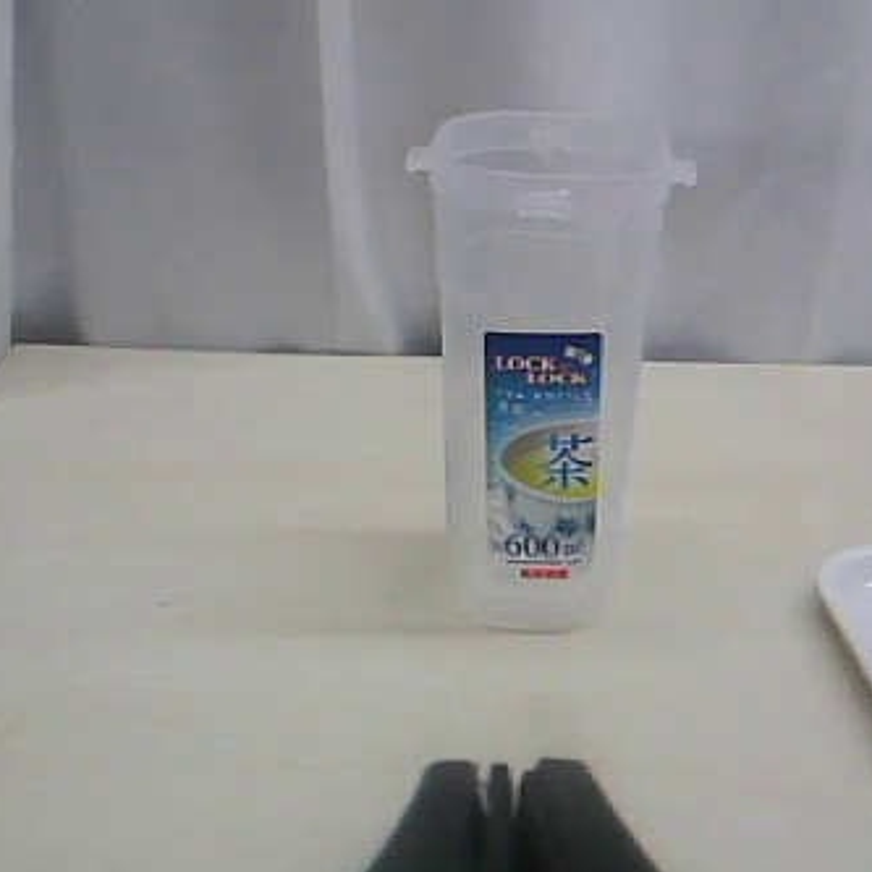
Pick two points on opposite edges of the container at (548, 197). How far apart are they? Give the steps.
True size ≈ 17.9 cm
Edge pixels: (551, 116), (551, 629)
Size in pixels = 629 - 116 = 513 px
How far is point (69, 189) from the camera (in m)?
0.631
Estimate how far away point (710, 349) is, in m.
0.688
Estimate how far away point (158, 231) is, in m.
0.641
